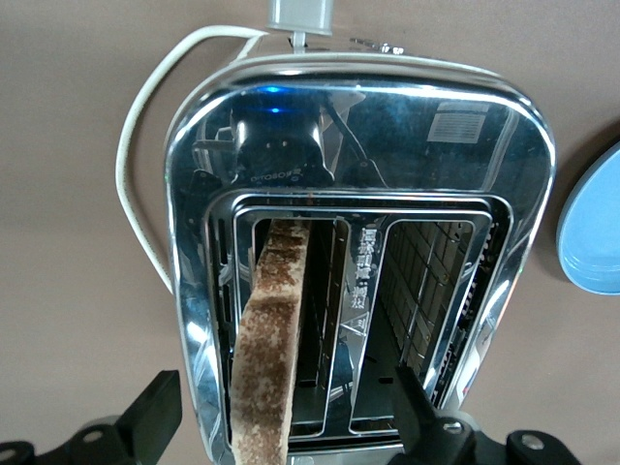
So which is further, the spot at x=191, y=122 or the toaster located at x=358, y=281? toaster located at x=358, y=281
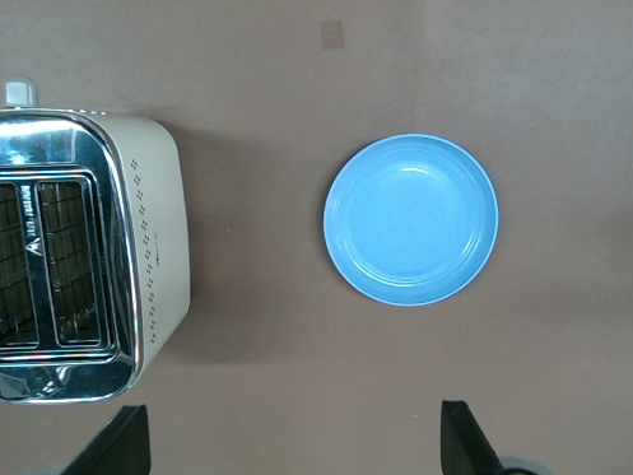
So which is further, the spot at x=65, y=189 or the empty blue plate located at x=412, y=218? empty blue plate located at x=412, y=218
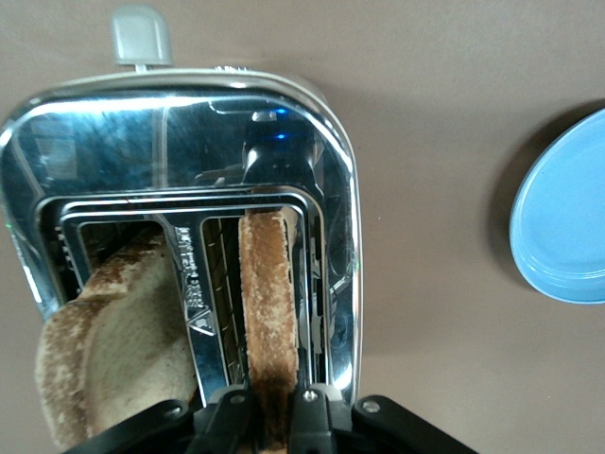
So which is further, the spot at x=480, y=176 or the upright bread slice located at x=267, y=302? spot at x=480, y=176
